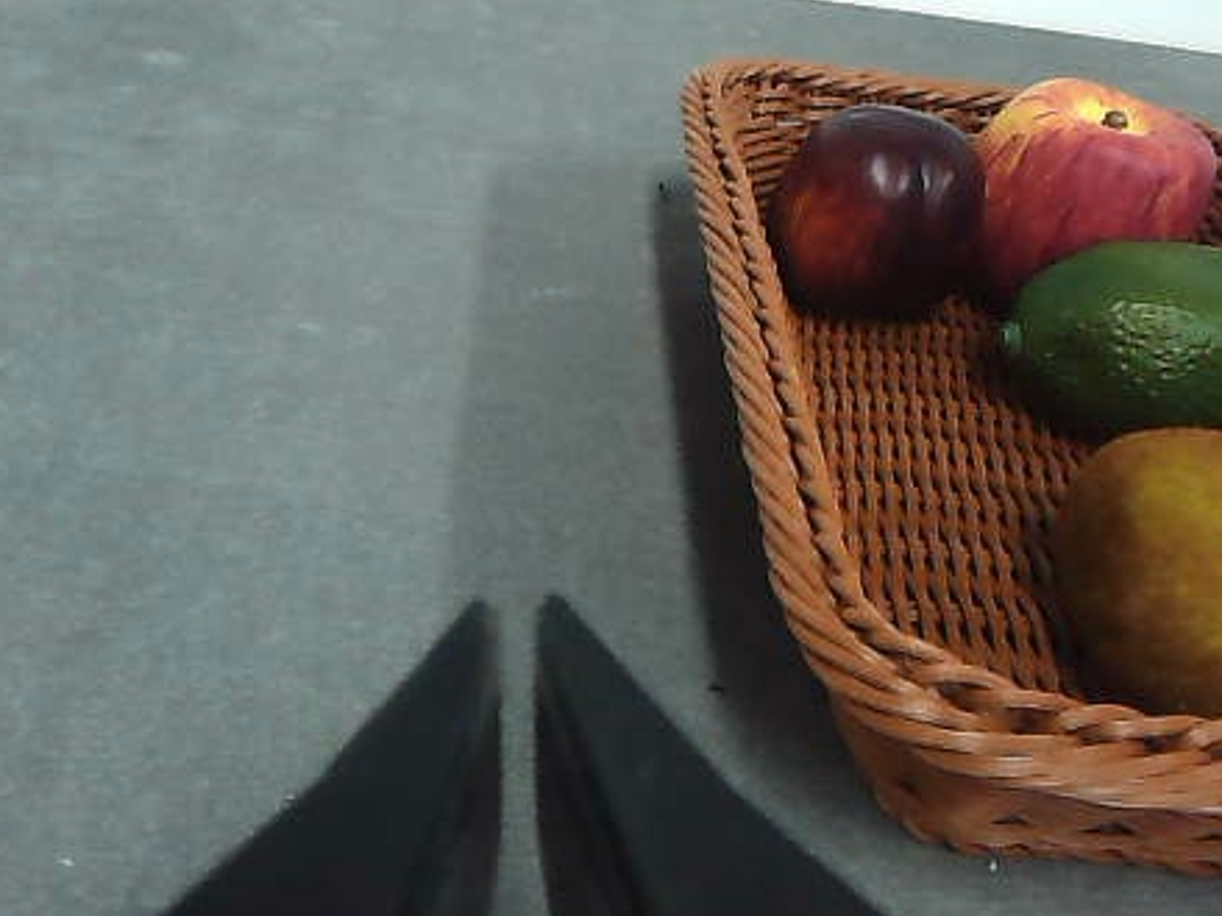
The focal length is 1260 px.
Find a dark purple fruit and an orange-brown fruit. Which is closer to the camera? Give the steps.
Dark purple fruit: pixel (881, 210), depth ~ 36.8 cm
Orange-brown fruit: pixel (1220, 572), depth ~ 25.0 cm
Depths: 25.0 < 36.8
Answer: orange-brown fruit
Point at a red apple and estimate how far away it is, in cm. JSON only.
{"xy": [1089, 171], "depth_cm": 37.0}
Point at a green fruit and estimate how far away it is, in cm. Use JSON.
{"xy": [1164, 335], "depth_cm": 33.1}
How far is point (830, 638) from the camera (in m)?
0.21
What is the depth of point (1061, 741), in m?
0.20
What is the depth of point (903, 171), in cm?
37.0
